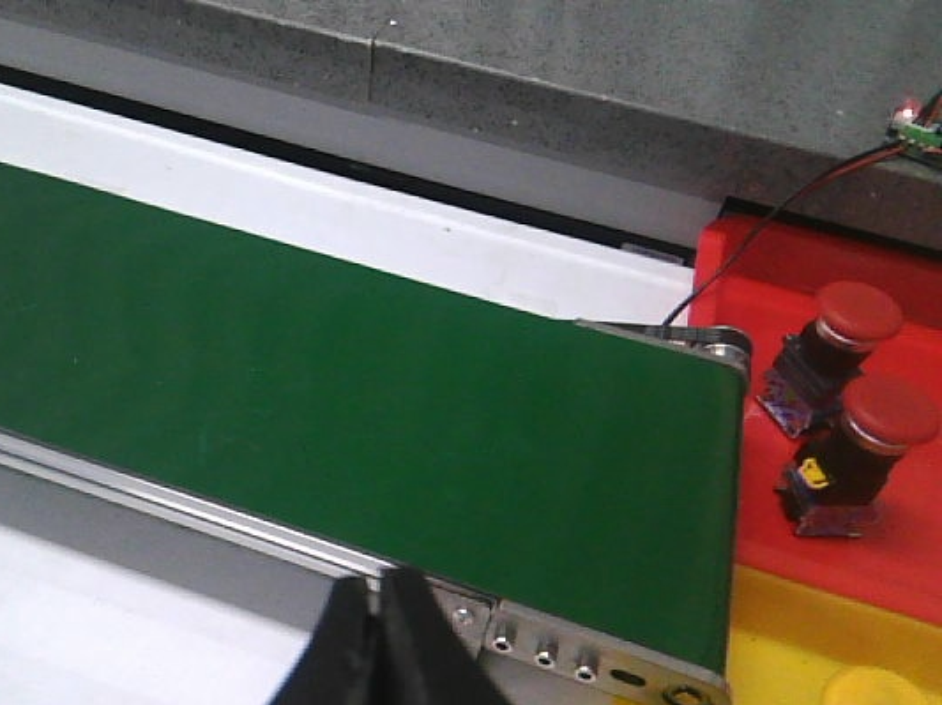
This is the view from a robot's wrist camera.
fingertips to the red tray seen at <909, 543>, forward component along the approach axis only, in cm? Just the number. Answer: 26.3
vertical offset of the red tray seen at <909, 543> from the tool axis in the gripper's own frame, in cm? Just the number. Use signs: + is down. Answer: 13.3
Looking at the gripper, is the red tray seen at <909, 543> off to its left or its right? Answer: right
